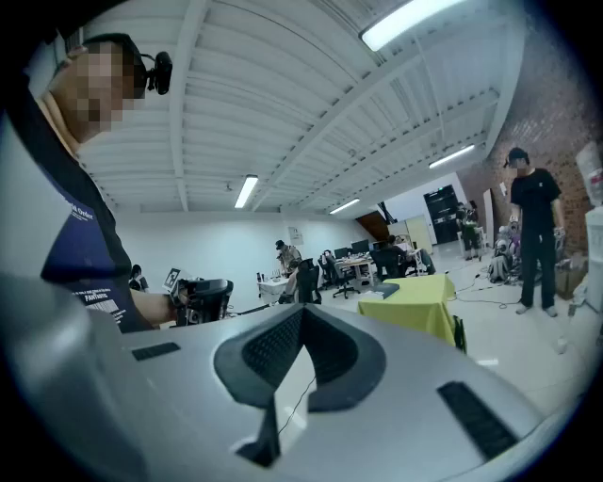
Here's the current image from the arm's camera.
At what distance from the camera does the spot at column 236, row 191 appear? Round it. approximately 3.2 metres
Give the pixel coordinates of any table. column 419, row 301
